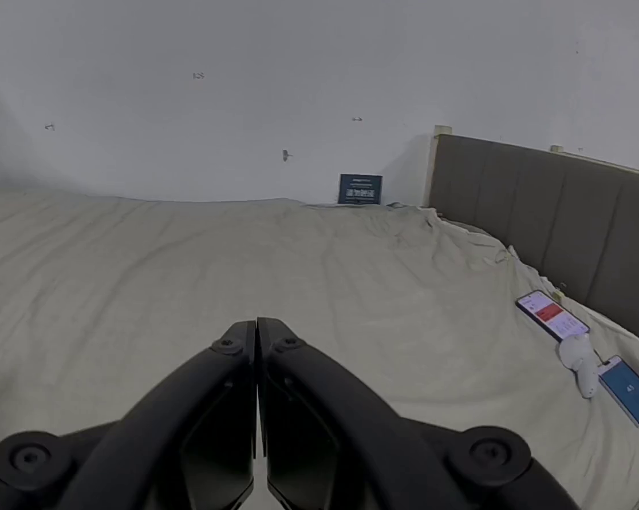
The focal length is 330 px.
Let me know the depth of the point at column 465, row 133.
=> Roughly 1282 mm.
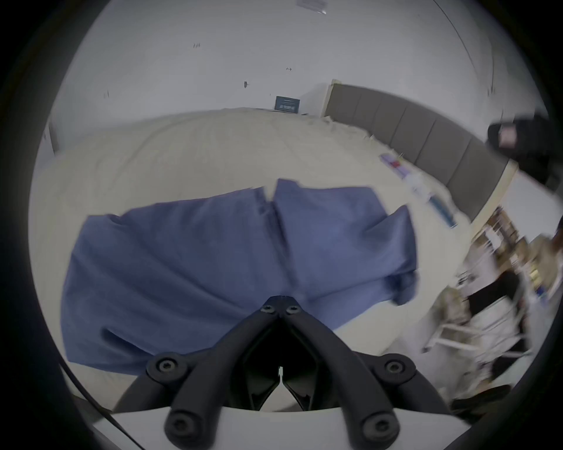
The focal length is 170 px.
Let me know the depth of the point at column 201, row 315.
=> Roughly 110 mm.
